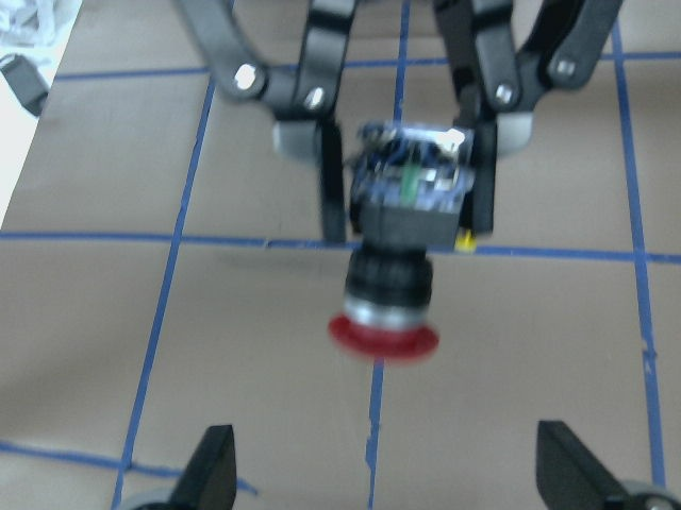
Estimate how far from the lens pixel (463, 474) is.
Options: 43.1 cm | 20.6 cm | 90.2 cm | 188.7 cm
43.1 cm
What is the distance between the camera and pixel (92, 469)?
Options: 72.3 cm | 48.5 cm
48.5 cm
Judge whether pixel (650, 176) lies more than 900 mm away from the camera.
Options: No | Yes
No
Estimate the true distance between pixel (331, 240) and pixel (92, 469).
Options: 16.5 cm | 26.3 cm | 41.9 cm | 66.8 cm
41.9 cm
